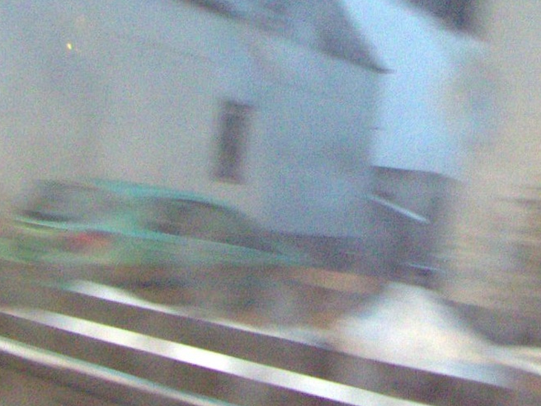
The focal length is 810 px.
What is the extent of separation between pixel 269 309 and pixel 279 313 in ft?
0.66

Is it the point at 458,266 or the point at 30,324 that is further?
the point at 458,266

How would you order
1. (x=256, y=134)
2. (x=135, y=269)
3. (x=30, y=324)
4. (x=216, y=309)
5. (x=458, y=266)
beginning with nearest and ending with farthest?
(x=30, y=324), (x=135, y=269), (x=216, y=309), (x=458, y=266), (x=256, y=134)

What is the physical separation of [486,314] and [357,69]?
1093 cm

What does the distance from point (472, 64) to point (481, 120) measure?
75 centimetres

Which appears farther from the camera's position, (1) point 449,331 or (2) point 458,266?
(2) point 458,266

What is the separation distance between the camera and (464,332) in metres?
8.77

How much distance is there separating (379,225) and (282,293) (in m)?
11.5

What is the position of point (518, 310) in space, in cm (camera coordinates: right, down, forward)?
(242, 101, 766)

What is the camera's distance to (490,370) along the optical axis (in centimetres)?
762

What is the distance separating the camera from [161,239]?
827 centimetres

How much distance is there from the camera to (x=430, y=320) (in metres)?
8.63

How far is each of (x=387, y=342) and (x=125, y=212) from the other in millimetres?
2864

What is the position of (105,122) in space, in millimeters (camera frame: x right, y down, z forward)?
(-2547, -1224, 13538)

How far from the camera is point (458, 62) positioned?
33.2 feet

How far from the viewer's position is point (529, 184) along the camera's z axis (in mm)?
9533

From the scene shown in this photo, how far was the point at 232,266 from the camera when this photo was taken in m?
8.35

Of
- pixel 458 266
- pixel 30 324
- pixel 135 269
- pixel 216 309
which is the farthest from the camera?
pixel 458 266

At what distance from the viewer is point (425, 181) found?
23.6 meters

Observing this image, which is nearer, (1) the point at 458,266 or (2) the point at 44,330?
(2) the point at 44,330

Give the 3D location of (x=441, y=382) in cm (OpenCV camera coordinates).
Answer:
(143, 144, 659)

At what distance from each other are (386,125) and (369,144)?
60 cm

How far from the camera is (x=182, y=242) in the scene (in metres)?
8.40
